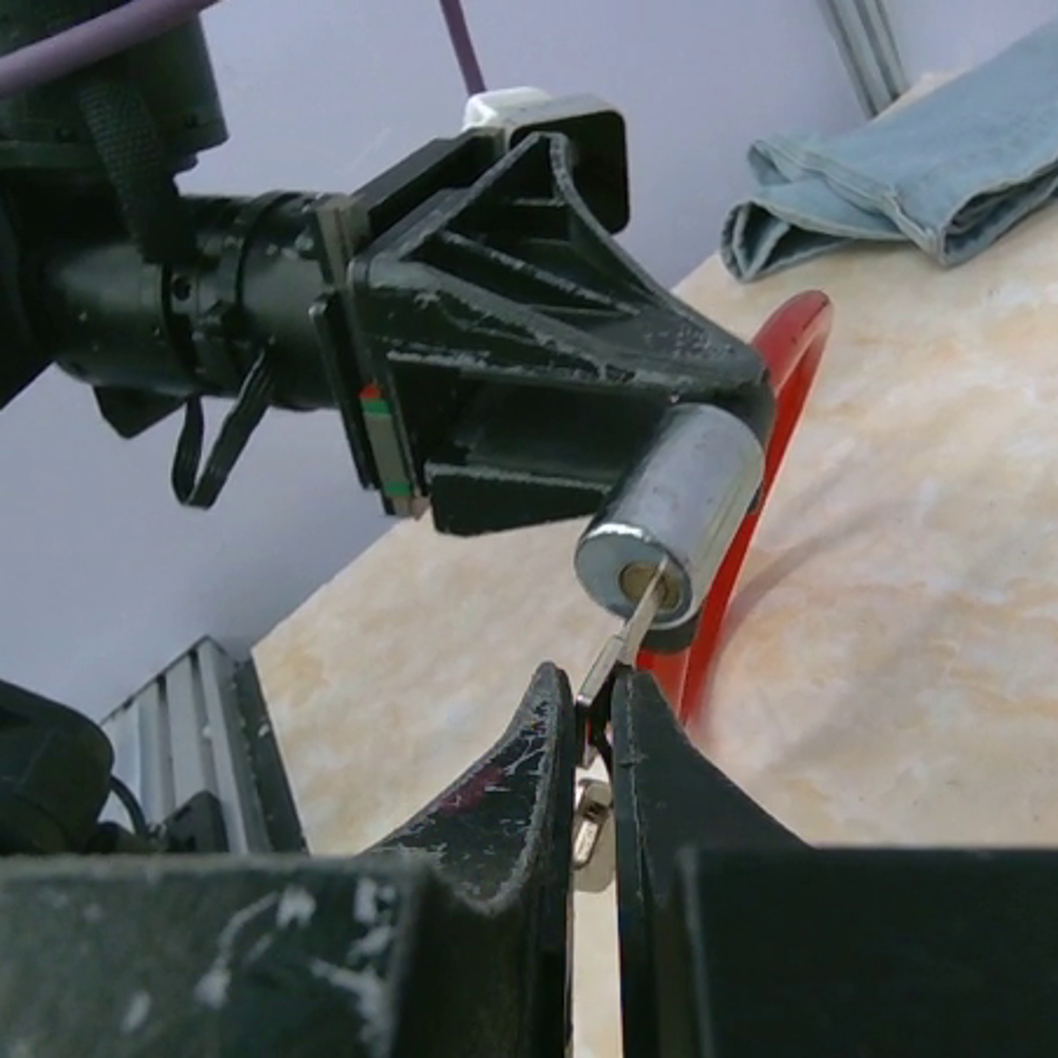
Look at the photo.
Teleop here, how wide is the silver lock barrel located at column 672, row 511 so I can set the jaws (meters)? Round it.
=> ~0.02 meters
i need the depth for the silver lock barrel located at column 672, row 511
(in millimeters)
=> ~164 millimeters
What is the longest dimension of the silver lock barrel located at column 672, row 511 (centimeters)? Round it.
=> ~5 centimeters
